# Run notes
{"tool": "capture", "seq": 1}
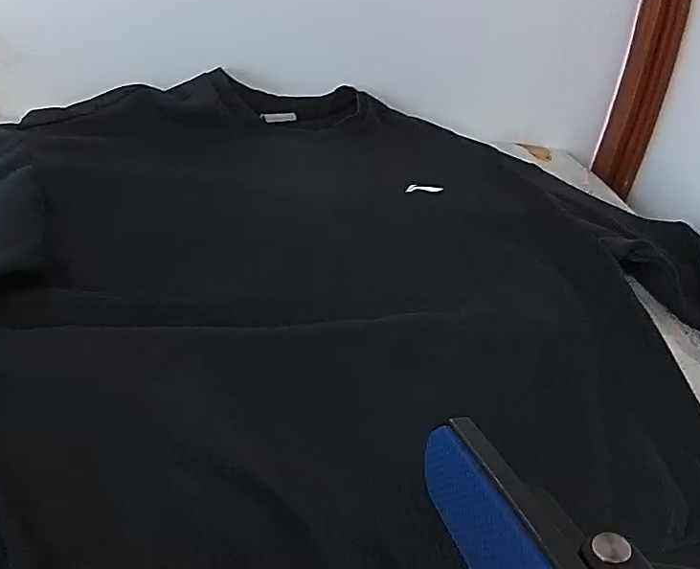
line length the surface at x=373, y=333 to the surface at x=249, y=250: 4.5 inches
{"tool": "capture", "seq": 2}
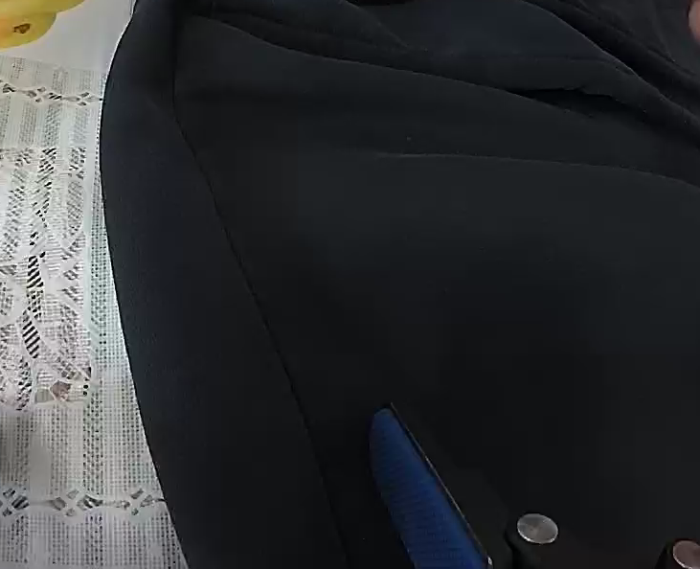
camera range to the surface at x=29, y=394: 4.4 inches
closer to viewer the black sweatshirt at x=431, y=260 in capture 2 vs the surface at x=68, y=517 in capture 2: the surface at x=68, y=517 in capture 2
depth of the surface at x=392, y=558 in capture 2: 4.3 inches
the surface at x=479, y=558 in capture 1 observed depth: 3.6 inches
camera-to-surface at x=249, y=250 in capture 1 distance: 17.0 inches
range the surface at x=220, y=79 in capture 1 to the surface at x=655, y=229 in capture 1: 21.4 inches
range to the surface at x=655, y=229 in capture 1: 25.9 inches
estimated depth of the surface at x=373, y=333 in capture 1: 15.4 inches
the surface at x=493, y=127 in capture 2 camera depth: 7.1 inches
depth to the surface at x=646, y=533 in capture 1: 12.8 inches
